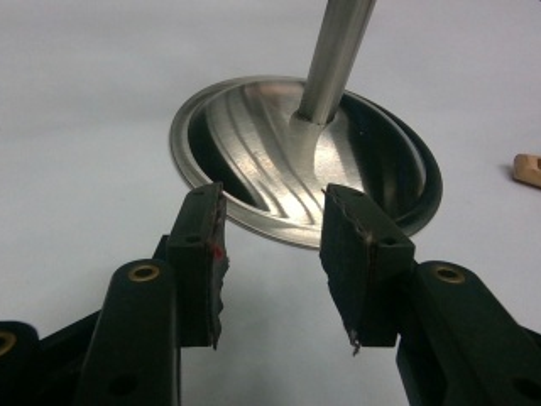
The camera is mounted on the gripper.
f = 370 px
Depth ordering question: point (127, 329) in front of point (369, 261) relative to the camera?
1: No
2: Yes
2
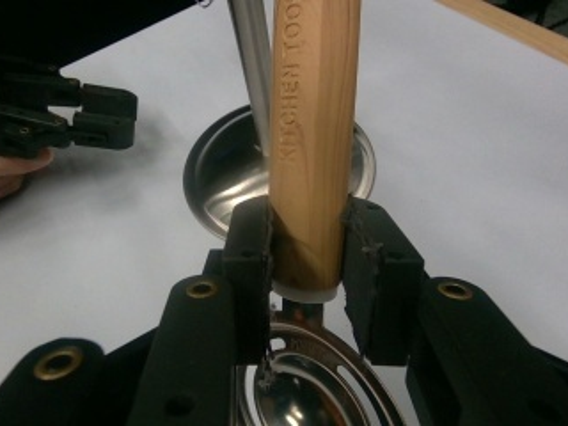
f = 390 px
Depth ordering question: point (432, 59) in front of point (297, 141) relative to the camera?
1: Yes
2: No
2
